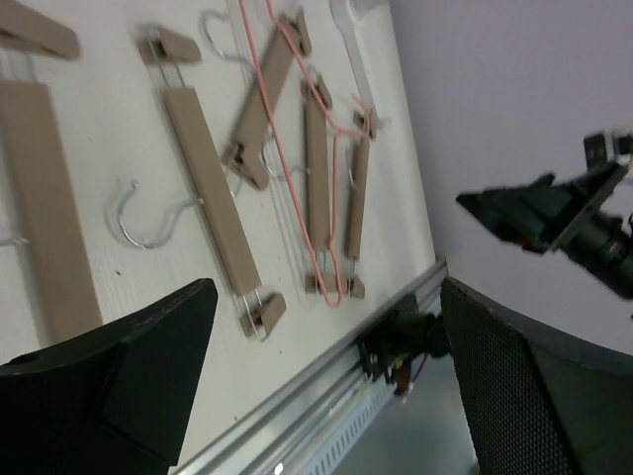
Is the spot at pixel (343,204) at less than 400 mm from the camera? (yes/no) no
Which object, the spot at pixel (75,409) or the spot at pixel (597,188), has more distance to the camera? the spot at pixel (597,188)
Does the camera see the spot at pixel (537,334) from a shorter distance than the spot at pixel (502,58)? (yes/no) yes
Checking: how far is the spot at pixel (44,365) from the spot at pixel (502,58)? about 842 mm
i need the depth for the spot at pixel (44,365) about 65 mm
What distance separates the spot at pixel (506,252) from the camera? about 791 mm
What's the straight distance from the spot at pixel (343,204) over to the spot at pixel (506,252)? about 441 mm
